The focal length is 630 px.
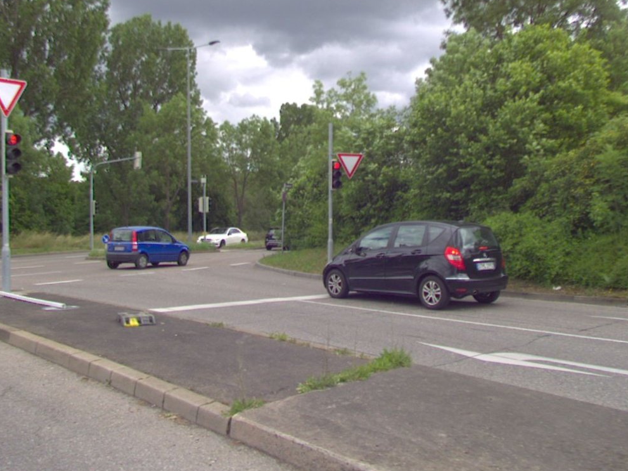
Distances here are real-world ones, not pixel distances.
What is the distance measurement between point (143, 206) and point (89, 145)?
9.08 metres

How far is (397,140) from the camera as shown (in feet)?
70.4

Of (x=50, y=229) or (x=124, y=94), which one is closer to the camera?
(x=50, y=229)

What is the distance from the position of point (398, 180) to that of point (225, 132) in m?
42.5

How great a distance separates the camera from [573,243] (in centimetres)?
1331

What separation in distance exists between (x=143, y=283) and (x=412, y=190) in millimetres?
8144

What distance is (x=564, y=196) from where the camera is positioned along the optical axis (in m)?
13.7

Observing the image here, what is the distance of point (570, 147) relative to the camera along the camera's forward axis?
53.2 ft

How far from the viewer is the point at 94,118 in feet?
210

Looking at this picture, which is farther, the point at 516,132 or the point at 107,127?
the point at 107,127

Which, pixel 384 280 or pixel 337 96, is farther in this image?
pixel 337 96

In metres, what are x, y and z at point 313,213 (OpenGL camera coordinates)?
(-0.04, 0.74, -22.10)

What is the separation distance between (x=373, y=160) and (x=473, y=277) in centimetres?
1326

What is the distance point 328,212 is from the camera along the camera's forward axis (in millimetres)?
22259

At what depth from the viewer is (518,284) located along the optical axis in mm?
13638

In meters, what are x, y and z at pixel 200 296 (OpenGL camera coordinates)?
(-2.36, -1.25, -13.14)

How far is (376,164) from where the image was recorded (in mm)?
20745

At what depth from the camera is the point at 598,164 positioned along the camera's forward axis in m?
12.5

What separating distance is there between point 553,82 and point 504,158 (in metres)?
2.86

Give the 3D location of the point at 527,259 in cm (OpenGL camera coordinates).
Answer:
(453, -49, -1361)

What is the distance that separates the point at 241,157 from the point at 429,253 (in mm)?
48229

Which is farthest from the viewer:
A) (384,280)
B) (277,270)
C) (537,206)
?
(277,270)

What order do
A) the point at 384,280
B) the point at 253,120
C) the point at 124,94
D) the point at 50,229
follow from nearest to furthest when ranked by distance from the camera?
1. the point at 384,280
2. the point at 50,229
3. the point at 253,120
4. the point at 124,94
